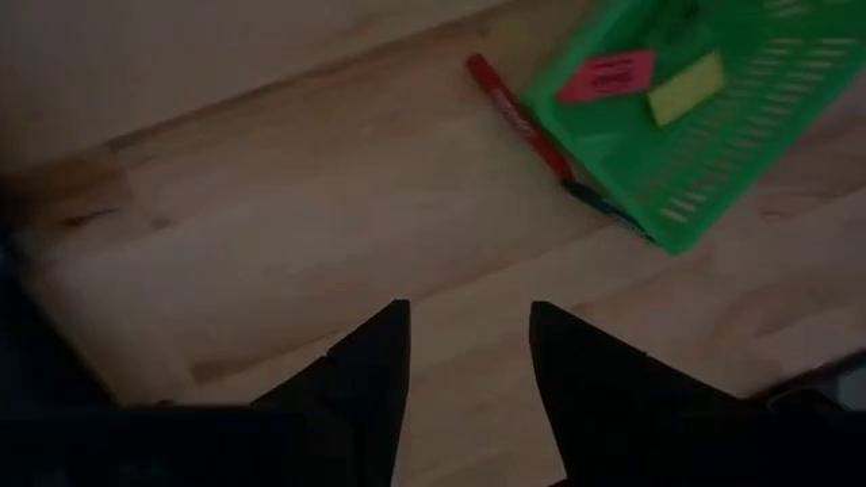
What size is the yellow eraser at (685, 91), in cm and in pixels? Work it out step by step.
Physical size: about 4.6 cm
Edges: (653, 112), (721, 68)
Apparent size = sqrt((721 - 653)^2 + (112 - 68)^2) = 81 px
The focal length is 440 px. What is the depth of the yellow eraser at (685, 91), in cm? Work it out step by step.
Distance = focal length * physical size / apparent size = 440 * 4.6 / 81 = 25.0 cm
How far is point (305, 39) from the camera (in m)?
0.207
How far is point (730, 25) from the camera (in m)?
0.243
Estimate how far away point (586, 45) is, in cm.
18.7
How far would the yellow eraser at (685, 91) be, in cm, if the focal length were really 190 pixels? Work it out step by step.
Distance = focal length * physical size / apparent size = 190 * 4.6 / 81 = 10.8 cm
